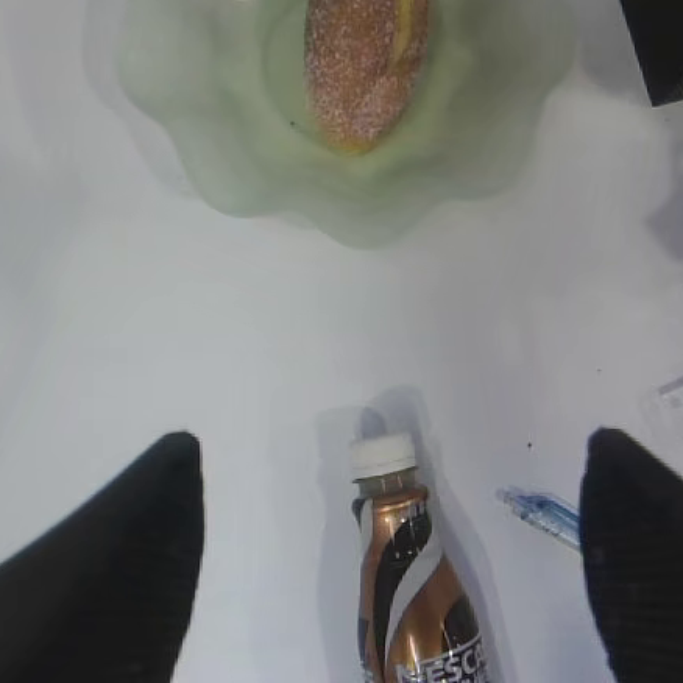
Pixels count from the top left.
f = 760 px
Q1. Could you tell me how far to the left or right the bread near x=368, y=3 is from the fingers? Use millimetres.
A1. Left by 9 millimeters.

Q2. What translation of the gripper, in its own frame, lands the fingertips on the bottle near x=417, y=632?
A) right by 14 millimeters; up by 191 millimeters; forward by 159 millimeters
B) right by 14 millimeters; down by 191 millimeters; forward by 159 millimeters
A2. B

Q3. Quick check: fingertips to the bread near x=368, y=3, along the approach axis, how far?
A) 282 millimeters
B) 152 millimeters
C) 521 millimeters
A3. A

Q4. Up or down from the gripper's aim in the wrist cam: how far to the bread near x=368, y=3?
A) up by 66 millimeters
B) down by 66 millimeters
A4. A

